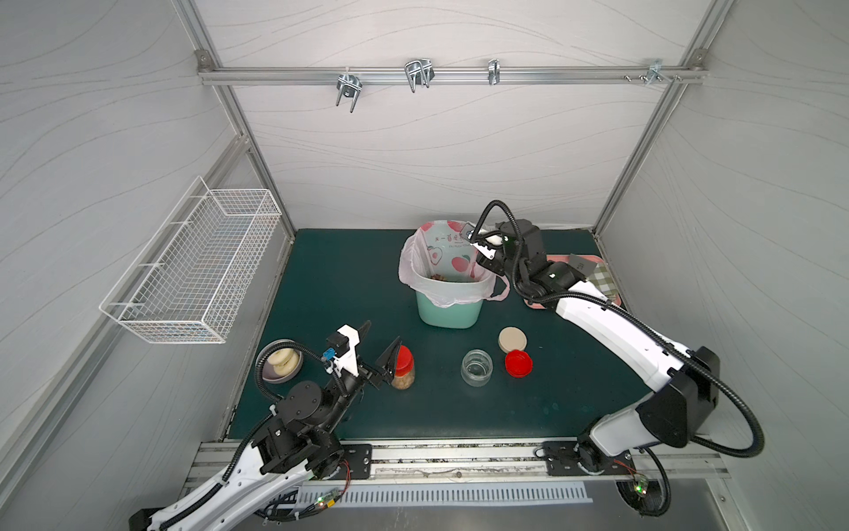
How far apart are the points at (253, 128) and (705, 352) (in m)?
1.157
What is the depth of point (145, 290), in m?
0.595
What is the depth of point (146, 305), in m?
0.597
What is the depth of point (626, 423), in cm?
55.6
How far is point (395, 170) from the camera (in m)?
1.087
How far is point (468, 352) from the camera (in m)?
0.855
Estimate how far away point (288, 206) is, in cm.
117.5
